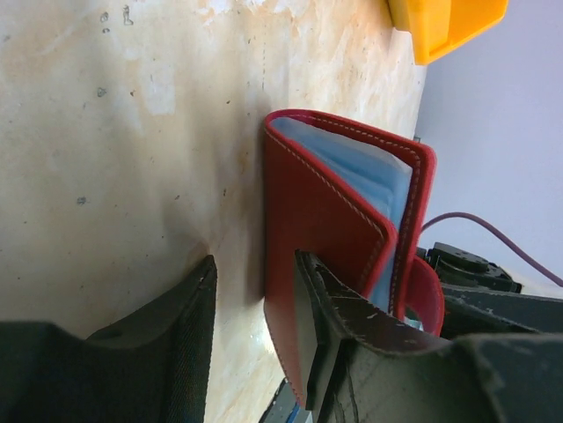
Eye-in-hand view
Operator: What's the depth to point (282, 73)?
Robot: ~16.5 centimeters.
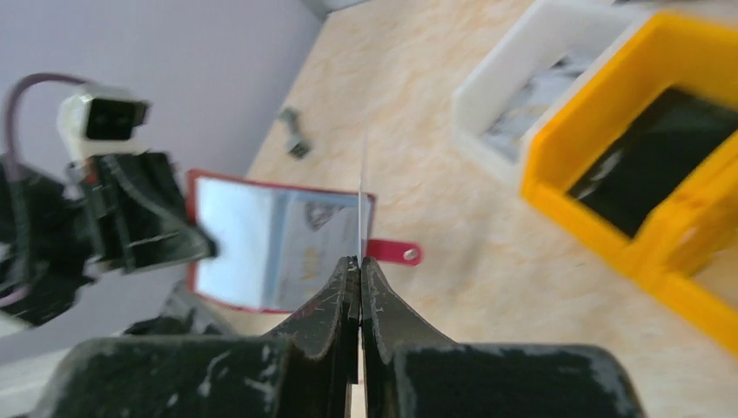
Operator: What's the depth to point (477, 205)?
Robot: ~42.9 centimeters.
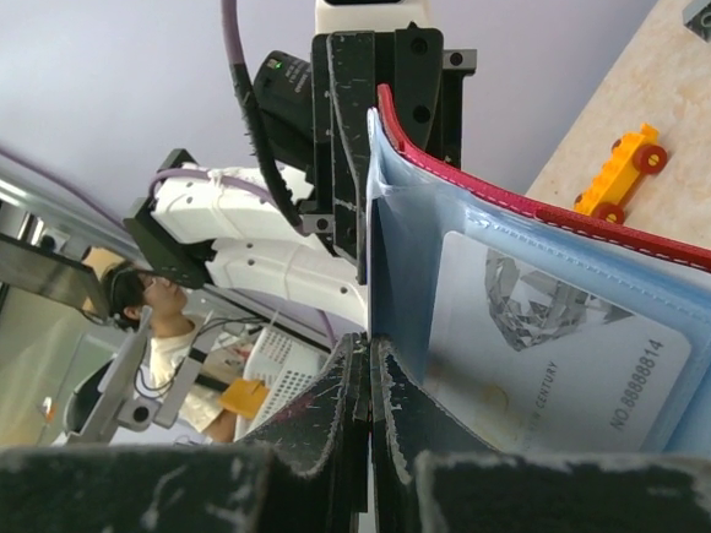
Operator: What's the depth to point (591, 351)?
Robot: ~11.1 centimeters.
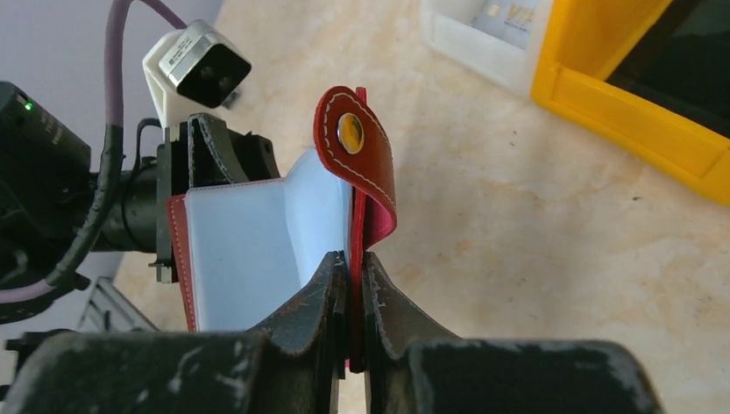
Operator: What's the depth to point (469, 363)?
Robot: ~3.2 centimeters.
